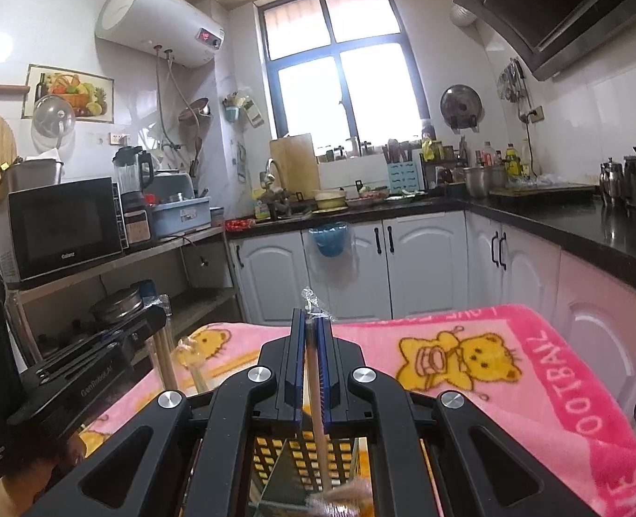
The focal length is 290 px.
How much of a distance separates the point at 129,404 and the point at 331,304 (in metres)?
1.193

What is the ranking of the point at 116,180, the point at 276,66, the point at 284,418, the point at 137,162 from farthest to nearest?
the point at 276,66 > the point at 116,180 > the point at 137,162 > the point at 284,418

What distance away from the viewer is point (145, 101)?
4.262 feet

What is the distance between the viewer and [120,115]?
3.769ft

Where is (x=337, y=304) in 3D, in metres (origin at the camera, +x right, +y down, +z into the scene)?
(0.104, 0.242, 1.499)

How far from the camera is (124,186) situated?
3.226 ft

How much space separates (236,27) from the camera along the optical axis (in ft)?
5.684

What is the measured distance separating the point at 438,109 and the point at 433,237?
972 millimetres

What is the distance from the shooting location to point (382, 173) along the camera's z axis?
178.2cm

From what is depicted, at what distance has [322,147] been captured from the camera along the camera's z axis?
191.9cm

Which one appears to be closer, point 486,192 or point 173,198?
point 486,192

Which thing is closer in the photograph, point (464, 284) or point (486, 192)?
point (486, 192)

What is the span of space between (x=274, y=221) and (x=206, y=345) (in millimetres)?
989

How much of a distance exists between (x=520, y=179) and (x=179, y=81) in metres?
2.202

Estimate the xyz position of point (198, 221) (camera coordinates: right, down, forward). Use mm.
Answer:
(-618, -188, 1380)

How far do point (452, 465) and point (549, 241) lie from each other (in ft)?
2.070

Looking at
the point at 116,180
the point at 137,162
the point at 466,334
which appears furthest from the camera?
the point at 116,180

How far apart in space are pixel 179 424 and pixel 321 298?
4.783ft

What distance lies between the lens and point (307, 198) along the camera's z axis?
6.196ft

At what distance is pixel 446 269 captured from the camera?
4.255 feet

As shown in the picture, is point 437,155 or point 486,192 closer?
point 486,192

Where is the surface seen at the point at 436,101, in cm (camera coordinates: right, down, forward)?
(80.1, -104.1, 158.6)

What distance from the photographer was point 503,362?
0.365 m
